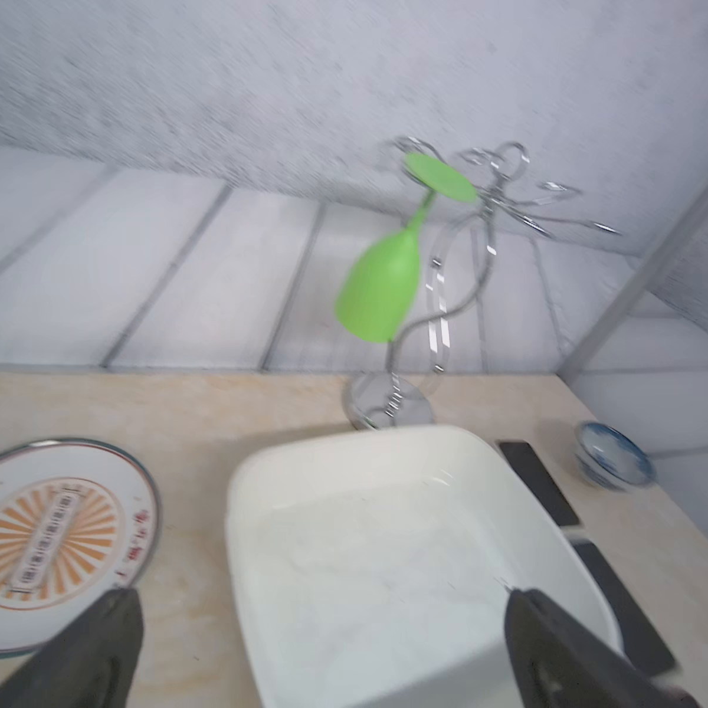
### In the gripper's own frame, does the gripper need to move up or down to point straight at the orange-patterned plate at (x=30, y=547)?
down

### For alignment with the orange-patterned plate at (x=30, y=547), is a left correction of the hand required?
yes

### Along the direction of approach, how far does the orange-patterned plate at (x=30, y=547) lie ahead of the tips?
17.7 centimeters

